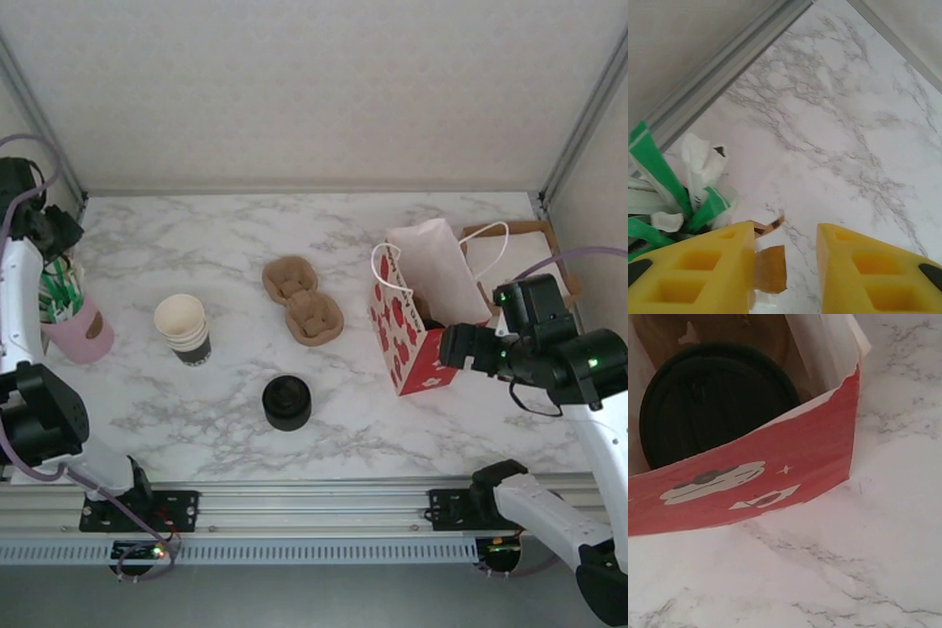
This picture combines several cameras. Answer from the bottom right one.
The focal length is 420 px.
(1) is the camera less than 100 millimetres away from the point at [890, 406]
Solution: no
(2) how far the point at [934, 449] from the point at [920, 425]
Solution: About 22 millimetres apart.
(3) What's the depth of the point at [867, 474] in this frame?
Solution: Looks like 334 millimetres.
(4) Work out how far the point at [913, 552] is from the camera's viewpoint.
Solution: I'd say 322 millimetres.
